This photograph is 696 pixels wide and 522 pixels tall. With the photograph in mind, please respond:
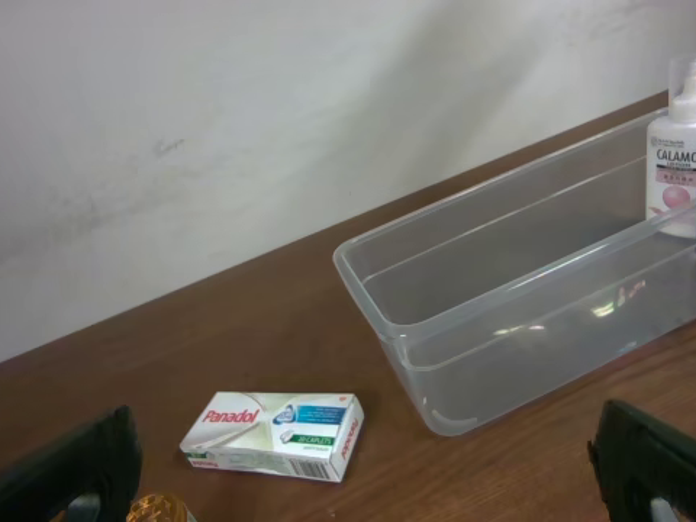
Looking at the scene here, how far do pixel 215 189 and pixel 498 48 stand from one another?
0.41 metres

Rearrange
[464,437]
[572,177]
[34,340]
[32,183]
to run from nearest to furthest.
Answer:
[464,437]
[572,177]
[32,183]
[34,340]

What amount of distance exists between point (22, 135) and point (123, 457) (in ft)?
1.84

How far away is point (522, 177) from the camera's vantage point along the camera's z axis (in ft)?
1.22

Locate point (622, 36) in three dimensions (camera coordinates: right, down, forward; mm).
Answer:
(387, -315, 637)

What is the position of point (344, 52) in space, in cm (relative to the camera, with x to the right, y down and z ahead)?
(-0.4, -25.1, 56.8)

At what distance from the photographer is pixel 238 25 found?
0.53 metres

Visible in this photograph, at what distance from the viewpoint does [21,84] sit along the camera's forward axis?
1.662 ft

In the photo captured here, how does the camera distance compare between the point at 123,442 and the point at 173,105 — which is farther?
the point at 173,105

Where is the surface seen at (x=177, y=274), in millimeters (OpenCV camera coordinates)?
(-223, 18, 630)

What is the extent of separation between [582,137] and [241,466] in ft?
1.96

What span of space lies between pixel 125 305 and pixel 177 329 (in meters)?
0.13

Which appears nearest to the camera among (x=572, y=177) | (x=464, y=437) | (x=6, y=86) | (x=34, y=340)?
(x=464, y=437)

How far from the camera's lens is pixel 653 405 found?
0.26 m

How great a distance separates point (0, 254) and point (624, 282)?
0.64 metres

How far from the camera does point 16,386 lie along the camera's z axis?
1.805 ft

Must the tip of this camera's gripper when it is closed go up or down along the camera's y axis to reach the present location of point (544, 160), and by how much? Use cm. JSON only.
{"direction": "up", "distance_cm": 11.5}

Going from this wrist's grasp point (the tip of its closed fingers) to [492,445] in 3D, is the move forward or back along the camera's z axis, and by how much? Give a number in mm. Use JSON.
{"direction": "forward", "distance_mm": 182}

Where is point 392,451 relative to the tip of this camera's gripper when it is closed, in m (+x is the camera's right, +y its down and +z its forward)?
(0.024, 0.088, 0.203)

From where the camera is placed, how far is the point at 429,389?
27.5 centimetres

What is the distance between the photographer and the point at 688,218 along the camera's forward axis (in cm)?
26.5

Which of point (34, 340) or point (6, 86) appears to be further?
point (34, 340)

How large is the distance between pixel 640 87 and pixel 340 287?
557mm

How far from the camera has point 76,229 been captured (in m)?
0.58

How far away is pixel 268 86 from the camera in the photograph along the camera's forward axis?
564 millimetres

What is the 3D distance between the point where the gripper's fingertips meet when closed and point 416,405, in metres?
0.20
